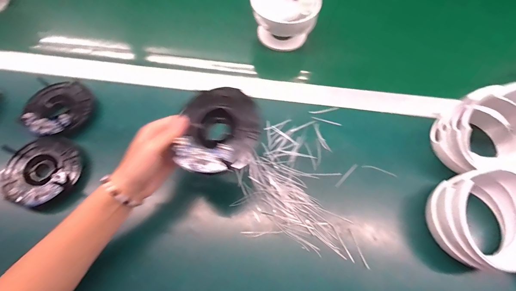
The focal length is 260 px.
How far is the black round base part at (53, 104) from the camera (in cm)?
40.6
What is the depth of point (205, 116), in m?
0.274
